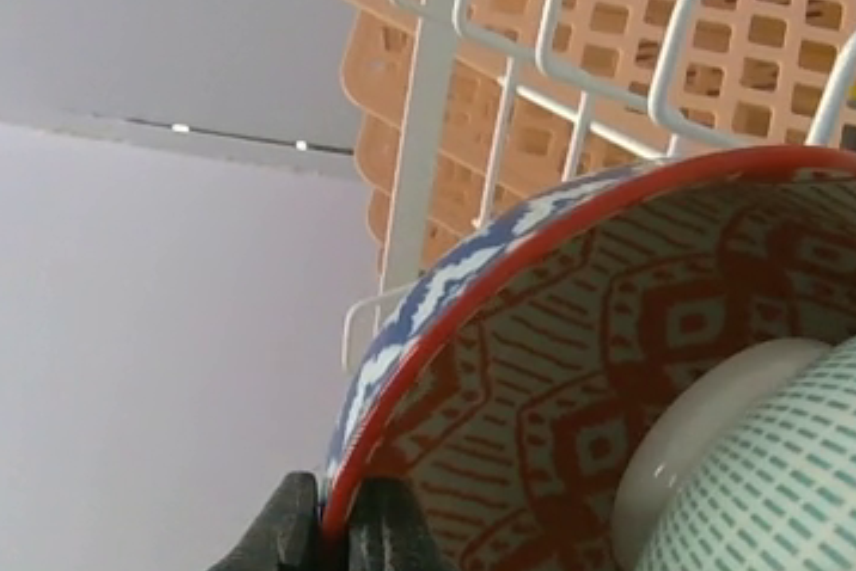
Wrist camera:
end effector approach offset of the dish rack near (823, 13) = 267 millimetres
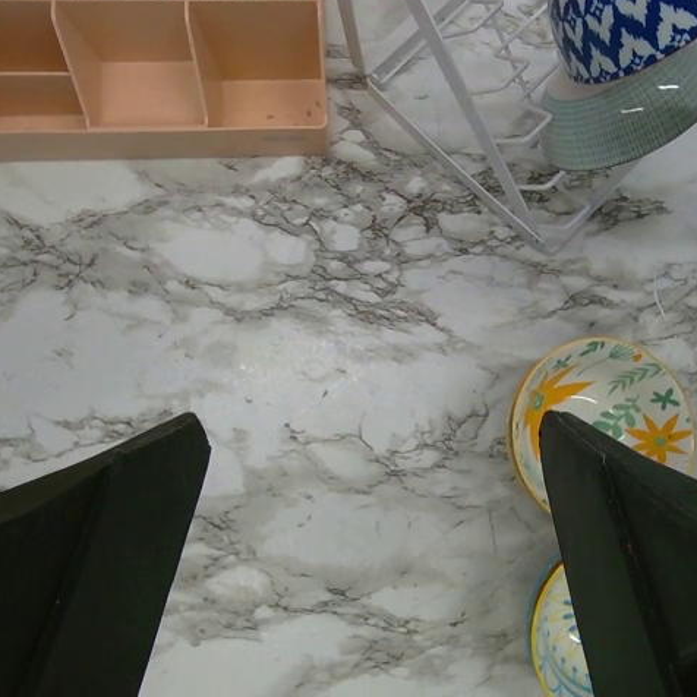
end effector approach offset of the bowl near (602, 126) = 238 millimetres
